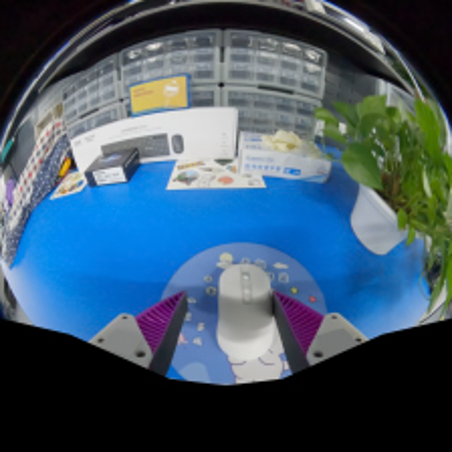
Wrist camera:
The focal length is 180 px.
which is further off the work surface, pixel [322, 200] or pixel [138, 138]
pixel [138, 138]
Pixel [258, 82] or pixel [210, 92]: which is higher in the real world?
pixel [258, 82]
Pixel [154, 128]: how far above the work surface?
0.101m
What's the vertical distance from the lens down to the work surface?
0.216m
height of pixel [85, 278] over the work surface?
0.000m
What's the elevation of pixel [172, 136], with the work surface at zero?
0.071m
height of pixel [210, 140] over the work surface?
0.056m
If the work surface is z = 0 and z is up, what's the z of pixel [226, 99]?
0.153m
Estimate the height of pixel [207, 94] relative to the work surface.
0.169m
